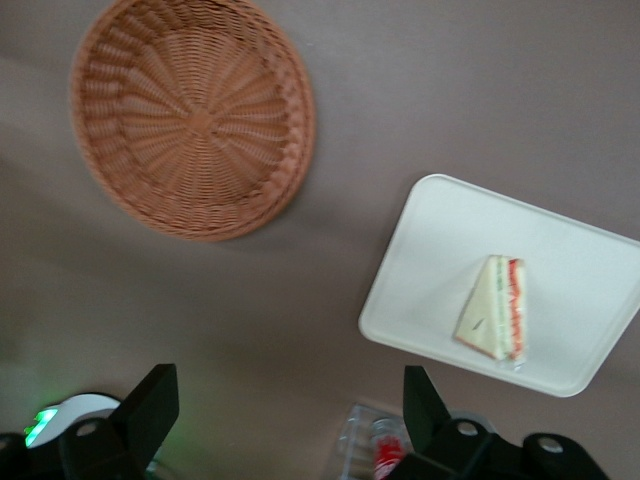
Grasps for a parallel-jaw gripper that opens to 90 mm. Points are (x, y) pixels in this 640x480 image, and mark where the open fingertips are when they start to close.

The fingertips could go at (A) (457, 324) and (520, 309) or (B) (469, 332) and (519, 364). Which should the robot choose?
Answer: B

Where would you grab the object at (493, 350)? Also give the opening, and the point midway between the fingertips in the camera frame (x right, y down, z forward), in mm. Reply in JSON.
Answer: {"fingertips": [[470, 348], [533, 338]], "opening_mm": 82, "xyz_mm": [237, 130, 510]}

